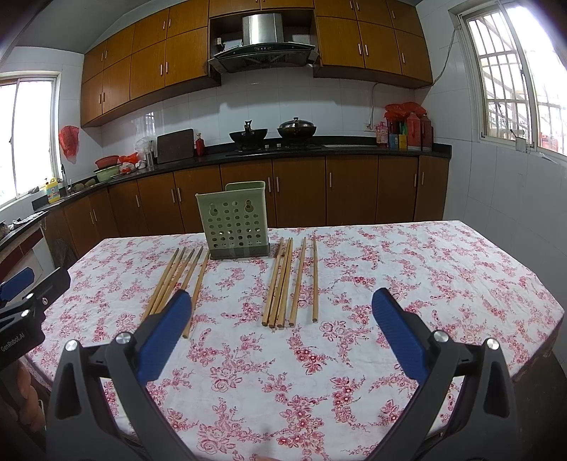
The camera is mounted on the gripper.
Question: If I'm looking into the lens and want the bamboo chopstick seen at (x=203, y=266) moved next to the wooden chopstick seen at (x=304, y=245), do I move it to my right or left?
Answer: left

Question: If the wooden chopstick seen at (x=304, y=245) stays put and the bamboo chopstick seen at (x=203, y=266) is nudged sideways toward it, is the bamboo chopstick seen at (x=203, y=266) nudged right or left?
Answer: right

